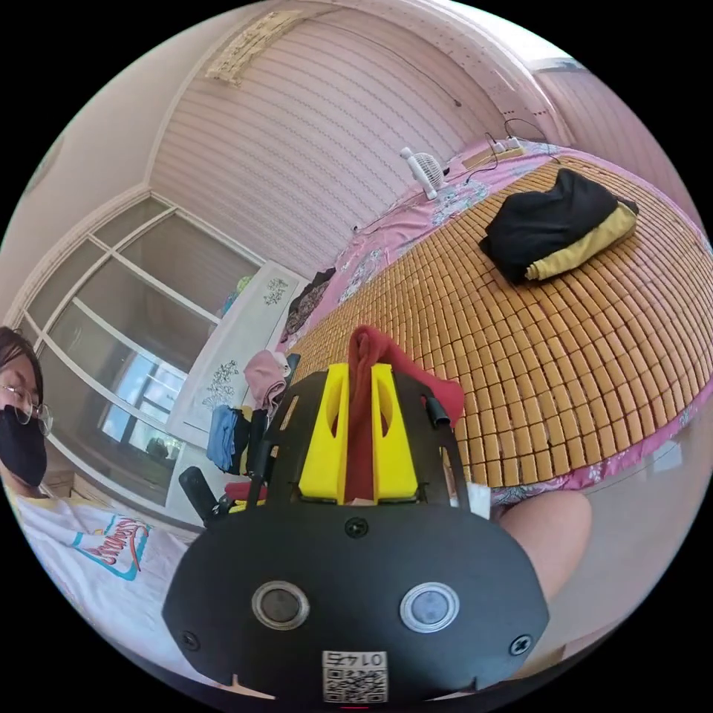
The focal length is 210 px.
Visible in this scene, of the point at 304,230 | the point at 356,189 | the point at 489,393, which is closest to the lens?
the point at 489,393

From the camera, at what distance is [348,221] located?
1631 mm

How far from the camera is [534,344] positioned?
0.850 ft

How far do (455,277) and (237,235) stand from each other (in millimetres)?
2281

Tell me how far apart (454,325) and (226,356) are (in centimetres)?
149.7

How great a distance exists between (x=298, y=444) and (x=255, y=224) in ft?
7.707

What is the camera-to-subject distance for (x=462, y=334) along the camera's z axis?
0.383 metres

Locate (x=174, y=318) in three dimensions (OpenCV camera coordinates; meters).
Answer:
(-1.466, -0.361, 1.256)

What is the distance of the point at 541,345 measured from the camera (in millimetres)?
248

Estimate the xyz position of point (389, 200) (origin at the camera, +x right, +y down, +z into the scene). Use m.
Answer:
(0.268, -1.380, 1.434)

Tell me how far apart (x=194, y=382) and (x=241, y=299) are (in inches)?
32.51

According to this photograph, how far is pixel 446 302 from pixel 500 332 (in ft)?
0.578

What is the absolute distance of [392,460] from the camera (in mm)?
66

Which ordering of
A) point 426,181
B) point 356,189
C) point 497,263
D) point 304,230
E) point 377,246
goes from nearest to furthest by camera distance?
point 497,263, point 426,181, point 377,246, point 356,189, point 304,230

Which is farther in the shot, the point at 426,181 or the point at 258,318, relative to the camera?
the point at 258,318

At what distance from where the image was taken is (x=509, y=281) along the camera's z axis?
336 mm

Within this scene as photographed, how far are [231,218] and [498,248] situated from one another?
7.752ft

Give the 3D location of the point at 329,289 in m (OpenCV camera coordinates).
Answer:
(-0.196, -0.514, 1.366)

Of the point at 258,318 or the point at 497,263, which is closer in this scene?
the point at 497,263

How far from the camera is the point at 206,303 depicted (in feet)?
5.067

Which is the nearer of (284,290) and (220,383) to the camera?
(220,383)

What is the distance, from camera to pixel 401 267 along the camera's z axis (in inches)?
28.63

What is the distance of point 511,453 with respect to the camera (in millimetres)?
223
